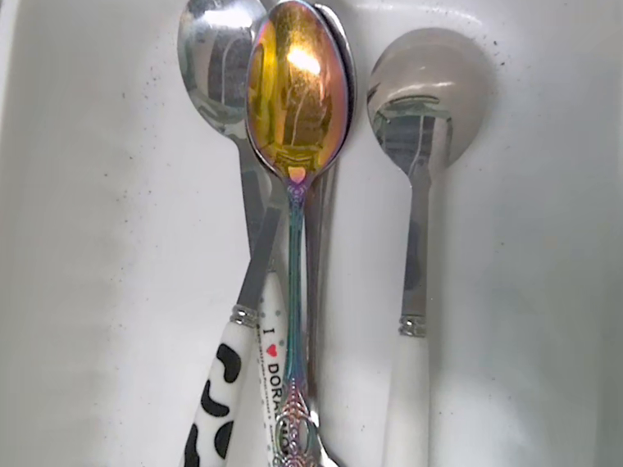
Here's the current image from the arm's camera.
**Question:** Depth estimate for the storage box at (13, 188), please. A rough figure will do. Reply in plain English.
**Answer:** The distance from the camera to the storage box at (13, 188) is 15 cm.

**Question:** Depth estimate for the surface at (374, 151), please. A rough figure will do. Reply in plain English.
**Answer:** The distance from the camera to the surface at (374, 151) is 19 cm.

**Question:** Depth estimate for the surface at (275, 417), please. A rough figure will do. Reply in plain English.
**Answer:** The distance from the camera to the surface at (275, 417) is 18 cm.

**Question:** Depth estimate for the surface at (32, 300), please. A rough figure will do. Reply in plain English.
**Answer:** The distance from the camera to the surface at (32, 300) is 16 cm.

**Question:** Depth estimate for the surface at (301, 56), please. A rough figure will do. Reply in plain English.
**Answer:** The distance from the camera to the surface at (301, 56) is 18 cm.

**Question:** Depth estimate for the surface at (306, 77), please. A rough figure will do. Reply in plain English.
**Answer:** The distance from the camera to the surface at (306, 77) is 18 cm.

